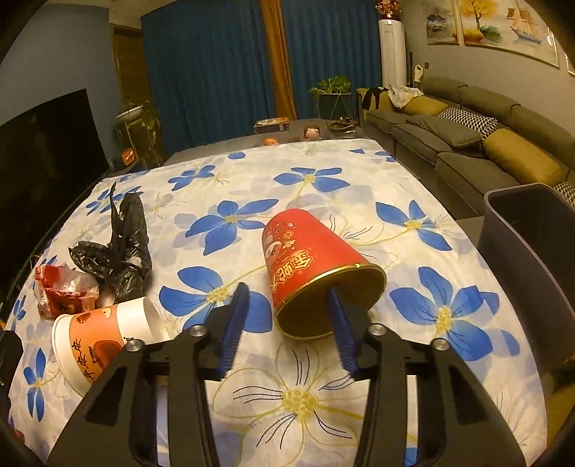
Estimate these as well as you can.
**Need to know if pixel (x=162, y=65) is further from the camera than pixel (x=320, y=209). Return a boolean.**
true

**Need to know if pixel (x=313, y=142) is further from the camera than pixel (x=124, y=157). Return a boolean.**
false

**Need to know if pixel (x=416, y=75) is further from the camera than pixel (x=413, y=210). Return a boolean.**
true

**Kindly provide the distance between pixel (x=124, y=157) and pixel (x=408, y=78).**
roughly 3.5m

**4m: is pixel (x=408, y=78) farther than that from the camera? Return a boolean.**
false

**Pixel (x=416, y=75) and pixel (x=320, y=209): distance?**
roughly 3.2m

